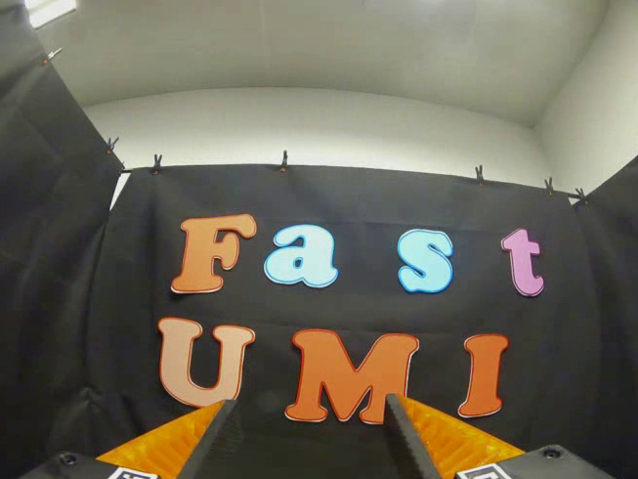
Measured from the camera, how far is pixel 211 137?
1994mm

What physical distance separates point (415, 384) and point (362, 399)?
146mm

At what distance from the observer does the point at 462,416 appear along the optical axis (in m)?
0.656

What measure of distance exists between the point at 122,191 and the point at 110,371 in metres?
0.780

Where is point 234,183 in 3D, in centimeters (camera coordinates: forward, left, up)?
(109.2, 30.3, 23.5)

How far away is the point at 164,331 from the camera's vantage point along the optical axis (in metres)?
0.817

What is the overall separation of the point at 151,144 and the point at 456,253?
7.020ft

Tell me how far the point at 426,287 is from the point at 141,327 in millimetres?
877

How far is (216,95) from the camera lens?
6.963 ft

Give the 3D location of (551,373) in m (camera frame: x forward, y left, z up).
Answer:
(0.662, -0.711, -0.440)

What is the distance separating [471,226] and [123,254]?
46.08 inches

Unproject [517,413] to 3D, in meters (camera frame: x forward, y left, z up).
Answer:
(0.628, -0.583, -0.552)

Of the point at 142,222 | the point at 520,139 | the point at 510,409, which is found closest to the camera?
the point at 510,409

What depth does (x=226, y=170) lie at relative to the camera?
113.2 centimetres

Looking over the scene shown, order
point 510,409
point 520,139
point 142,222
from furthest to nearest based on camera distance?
point 520,139 > point 142,222 > point 510,409

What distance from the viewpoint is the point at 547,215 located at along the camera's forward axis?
3.036 feet

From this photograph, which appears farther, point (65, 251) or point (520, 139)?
point (520, 139)

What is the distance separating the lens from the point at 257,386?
0.743 m

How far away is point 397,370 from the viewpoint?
734 millimetres

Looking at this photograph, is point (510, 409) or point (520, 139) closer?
point (510, 409)

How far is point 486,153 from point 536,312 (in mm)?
1624

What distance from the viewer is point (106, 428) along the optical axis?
0.641 meters

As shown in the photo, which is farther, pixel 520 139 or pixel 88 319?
pixel 520 139
